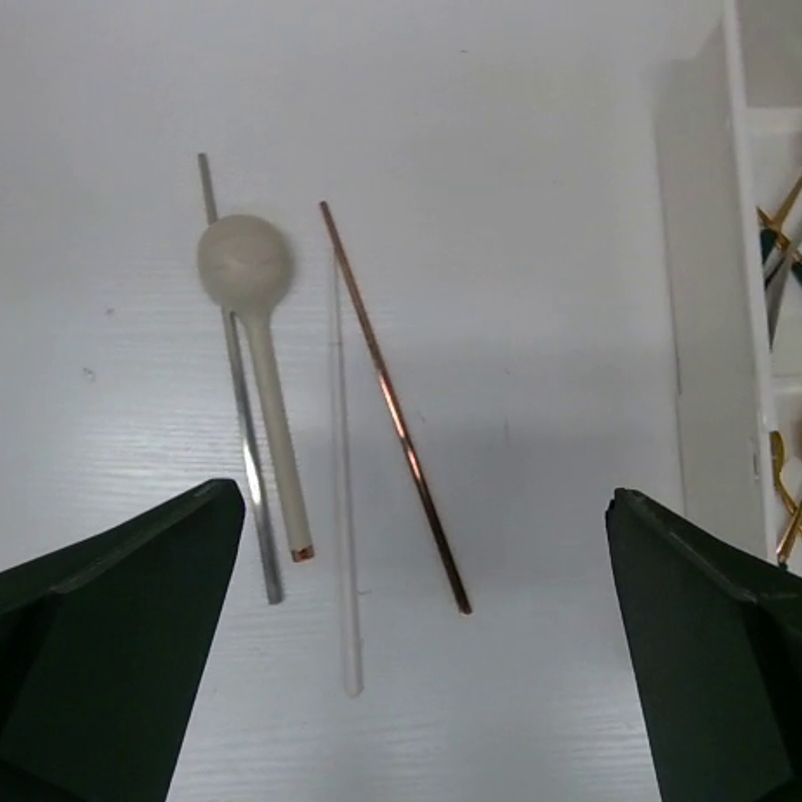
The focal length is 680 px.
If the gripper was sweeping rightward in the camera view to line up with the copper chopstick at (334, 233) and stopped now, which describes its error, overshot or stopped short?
overshot

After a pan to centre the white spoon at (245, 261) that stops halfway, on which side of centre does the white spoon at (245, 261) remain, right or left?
left

